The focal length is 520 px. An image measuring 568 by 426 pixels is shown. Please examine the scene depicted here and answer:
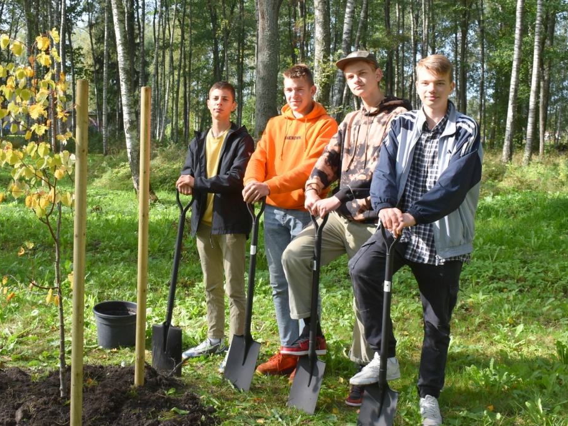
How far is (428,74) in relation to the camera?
3048mm

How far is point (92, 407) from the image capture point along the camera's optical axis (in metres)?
3.02

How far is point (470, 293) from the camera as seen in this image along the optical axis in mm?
5852

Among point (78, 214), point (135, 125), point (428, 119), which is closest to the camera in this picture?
point (78, 214)

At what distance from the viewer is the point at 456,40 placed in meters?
28.8

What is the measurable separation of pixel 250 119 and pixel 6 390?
39.1 meters

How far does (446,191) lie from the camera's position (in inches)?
113

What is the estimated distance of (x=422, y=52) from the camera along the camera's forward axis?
929 inches

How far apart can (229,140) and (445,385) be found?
2390mm

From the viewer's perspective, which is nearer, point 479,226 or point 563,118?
point 479,226

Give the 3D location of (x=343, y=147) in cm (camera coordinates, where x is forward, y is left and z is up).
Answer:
(353, -40, 45)

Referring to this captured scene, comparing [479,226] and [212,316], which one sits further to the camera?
[479,226]

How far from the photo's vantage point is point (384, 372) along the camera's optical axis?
9.98ft

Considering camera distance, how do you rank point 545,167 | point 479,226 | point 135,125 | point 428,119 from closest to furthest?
point 428,119, point 479,226, point 135,125, point 545,167

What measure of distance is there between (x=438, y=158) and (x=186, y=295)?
3.59 m

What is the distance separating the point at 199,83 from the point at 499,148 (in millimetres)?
22857

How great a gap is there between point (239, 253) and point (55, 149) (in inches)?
63.2

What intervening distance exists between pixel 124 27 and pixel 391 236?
31.8 ft

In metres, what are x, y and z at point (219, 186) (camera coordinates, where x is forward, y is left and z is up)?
(3.83, 0.48, 0.19)

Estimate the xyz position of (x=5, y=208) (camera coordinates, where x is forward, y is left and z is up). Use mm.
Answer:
(10405, 5634, 89)

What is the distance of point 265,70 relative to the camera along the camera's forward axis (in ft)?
26.6

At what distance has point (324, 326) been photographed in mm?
4886

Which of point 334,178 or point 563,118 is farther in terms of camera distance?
point 563,118
